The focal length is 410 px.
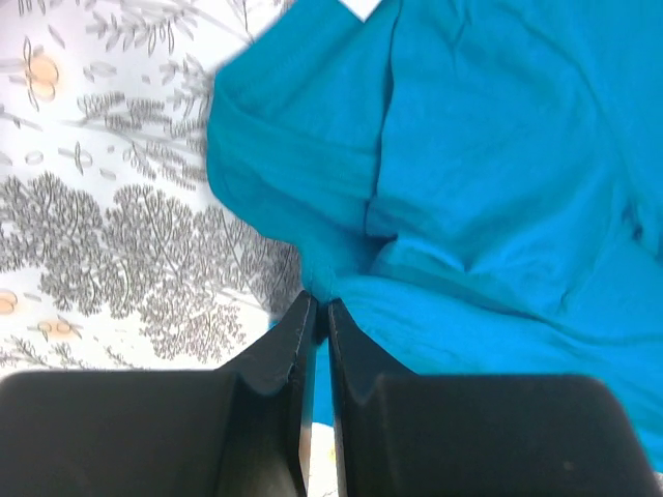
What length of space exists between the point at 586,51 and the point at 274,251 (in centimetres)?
18.4

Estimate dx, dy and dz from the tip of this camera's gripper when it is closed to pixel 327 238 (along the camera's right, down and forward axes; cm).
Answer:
(0.4, -2.5, 6.2)

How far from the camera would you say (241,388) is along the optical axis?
4.0 centimetres

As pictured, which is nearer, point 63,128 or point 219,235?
point 63,128

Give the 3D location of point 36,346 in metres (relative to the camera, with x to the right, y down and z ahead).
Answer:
(-0.156, 0.051, 0.219)

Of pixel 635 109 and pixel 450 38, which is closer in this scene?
pixel 450 38

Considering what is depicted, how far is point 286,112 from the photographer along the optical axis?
0.592 feet

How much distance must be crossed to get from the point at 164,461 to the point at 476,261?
0.225m

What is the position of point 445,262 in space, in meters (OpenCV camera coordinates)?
(0.069, 0.006, 0.229)

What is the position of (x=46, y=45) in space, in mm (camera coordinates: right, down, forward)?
(-107, -80, 155)

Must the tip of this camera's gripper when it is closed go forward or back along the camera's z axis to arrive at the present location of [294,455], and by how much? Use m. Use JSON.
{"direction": "back", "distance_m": 0.064}

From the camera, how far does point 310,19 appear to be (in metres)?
0.166

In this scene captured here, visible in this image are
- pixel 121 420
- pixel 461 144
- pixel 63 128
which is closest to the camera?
pixel 121 420

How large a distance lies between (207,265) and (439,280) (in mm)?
131

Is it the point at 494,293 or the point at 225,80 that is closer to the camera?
the point at 225,80

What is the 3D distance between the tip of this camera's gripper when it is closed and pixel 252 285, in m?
0.085

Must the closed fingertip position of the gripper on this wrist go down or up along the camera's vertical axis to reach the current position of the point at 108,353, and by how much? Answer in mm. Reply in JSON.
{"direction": "down", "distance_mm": 40}

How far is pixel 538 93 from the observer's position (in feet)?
0.662

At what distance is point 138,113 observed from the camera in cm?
17.2

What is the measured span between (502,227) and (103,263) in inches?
8.46

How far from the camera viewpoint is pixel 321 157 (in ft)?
0.630

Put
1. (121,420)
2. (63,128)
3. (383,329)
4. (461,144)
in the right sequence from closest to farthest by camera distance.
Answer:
(121,420)
(63,128)
(461,144)
(383,329)

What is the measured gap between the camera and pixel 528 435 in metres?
0.030

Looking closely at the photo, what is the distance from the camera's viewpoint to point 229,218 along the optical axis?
0.668 ft

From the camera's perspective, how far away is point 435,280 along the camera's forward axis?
23.5 cm

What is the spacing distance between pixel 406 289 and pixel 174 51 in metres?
0.160

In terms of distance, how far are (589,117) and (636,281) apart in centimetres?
13.0
